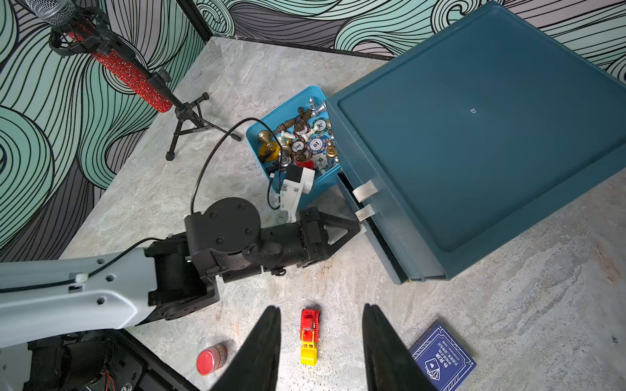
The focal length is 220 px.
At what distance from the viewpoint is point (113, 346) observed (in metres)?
0.41

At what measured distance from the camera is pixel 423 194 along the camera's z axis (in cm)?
17.6

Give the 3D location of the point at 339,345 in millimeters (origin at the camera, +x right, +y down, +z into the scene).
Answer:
(42, 217, 345)

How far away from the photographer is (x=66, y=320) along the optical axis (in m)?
0.19

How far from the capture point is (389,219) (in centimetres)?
22.3

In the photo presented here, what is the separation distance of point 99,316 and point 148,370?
0.28 meters

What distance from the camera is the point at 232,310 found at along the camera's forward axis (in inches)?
15.62

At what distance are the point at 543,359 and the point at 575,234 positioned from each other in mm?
178

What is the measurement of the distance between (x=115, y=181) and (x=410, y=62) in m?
0.69

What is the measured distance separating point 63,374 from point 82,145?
17.72 inches

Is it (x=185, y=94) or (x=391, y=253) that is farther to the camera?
(x=185, y=94)

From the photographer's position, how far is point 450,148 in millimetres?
184

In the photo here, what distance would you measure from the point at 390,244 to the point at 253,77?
521mm

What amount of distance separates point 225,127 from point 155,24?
35.5cm

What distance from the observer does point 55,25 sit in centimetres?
33.7

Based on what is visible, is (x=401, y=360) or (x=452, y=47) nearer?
(x=401, y=360)

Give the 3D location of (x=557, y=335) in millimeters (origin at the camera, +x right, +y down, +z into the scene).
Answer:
(332, 178, 295)

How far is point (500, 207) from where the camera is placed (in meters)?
0.16

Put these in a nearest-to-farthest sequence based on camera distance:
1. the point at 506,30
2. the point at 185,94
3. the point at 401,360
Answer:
the point at 401,360 → the point at 506,30 → the point at 185,94

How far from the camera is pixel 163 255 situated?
0.840 ft

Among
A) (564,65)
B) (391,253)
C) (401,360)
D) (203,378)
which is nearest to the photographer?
(401,360)

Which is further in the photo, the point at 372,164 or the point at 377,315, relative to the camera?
the point at 372,164

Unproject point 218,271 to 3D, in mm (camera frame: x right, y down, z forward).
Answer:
(-108, 81, 256)
